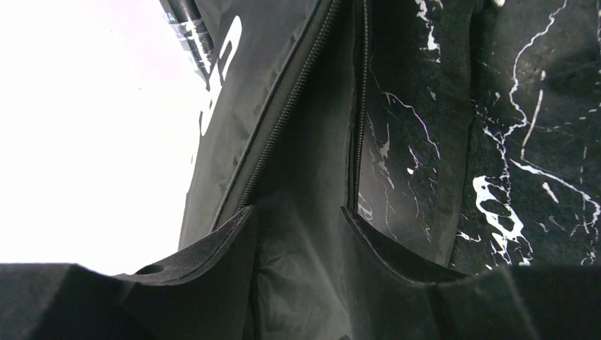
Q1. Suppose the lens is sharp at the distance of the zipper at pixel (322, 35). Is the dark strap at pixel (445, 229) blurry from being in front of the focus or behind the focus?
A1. behind the focus

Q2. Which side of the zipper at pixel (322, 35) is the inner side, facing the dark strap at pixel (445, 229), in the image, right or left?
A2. right

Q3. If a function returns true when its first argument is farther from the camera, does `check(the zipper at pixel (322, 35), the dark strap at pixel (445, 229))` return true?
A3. no

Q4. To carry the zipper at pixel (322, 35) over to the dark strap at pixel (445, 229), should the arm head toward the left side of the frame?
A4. no

